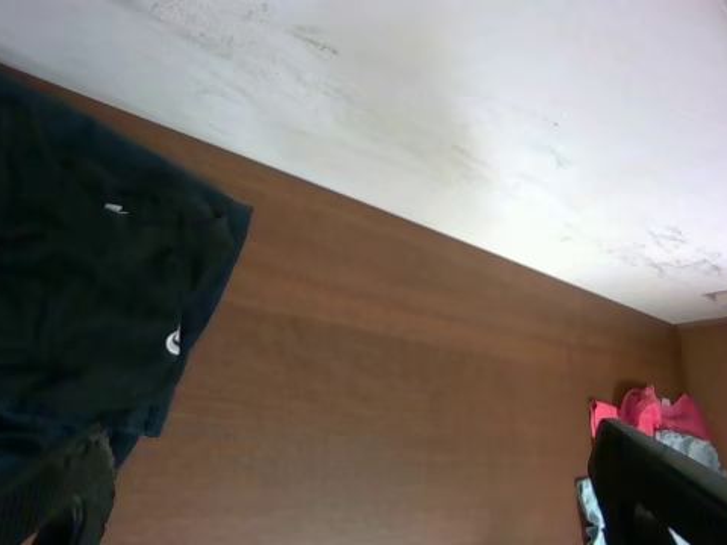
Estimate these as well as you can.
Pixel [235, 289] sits 44.8 cm from the camera.
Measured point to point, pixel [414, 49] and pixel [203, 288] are 23.7 cm apart.
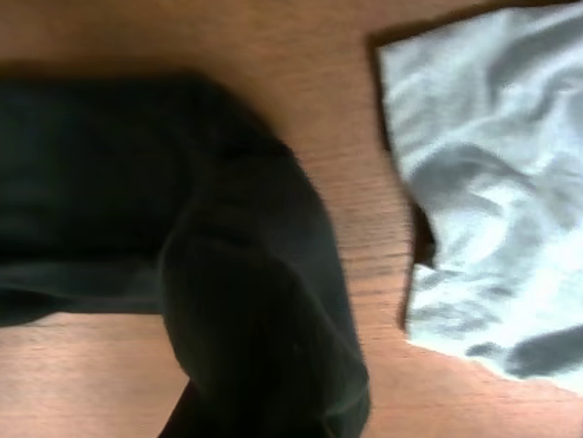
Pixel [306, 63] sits 16.6 cm from the camera.
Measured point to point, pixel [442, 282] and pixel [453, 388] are 6.8 cm apart.
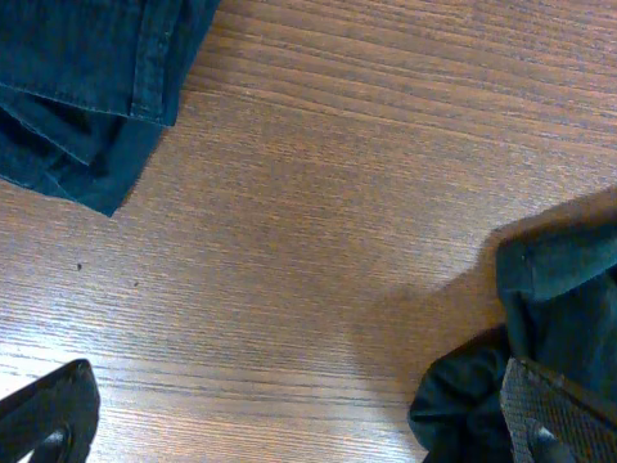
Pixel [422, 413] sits 22.9 cm from the camera.
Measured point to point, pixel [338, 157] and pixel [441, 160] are 5.1 cm apart.
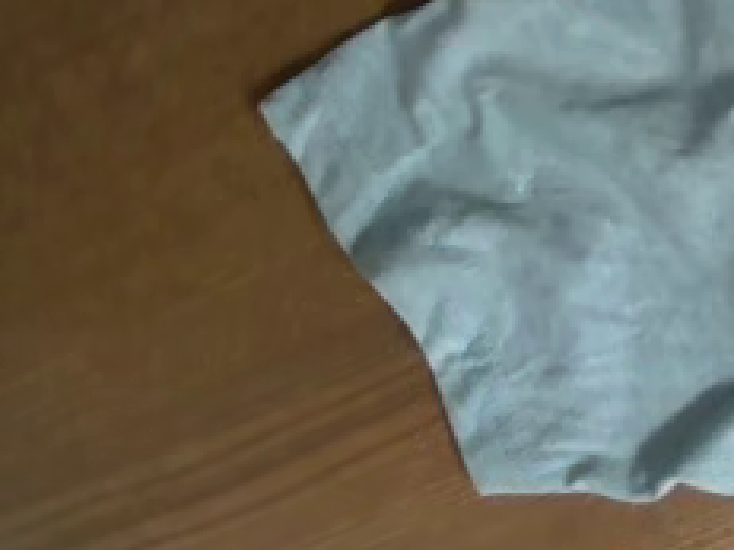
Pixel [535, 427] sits 31.7 cm from the camera.
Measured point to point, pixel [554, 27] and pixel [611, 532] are 16.0 cm apart.
